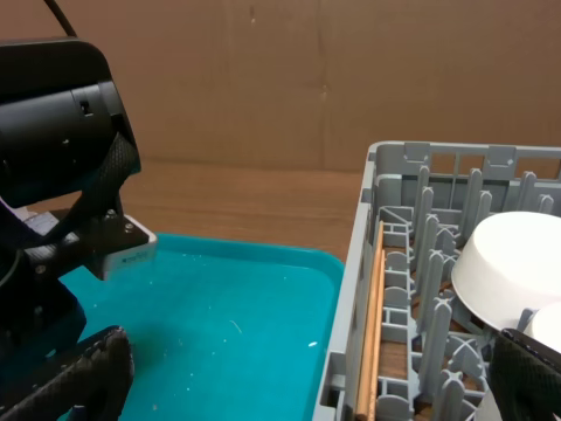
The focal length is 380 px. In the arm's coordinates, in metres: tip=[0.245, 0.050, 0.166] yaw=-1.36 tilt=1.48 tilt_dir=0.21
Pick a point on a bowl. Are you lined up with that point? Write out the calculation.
Bowl: at (538, 262)
Where the gripper would land if lowered vertically: below the image
Offset right in the image ≈ 0.152 m
Offset up in the image ≈ 0.140 m
Image right, in the arm's axes = (cos(yaw), sin(yaw)) = (cos(-1.36), sin(-1.36)) = (0.209, -0.978)
Image up, in the arm's axes = (-sin(yaw), cos(yaw)) = (0.978, 0.209)
Move = offset right × image right + offset up × image up = 0.152 × (0.209, -0.978) + 0.140 × (0.978, 0.209) = (0.169, -0.119) m
Goal = tip + move = (0.245, 0.050) + (0.169, -0.119) = (0.414, -0.069) m
Length of the move = √(0.169² + (-0.119)²) = 0.207 m
Lined up (within 0.02 m)? 0.207 ≥ 0.02, so no
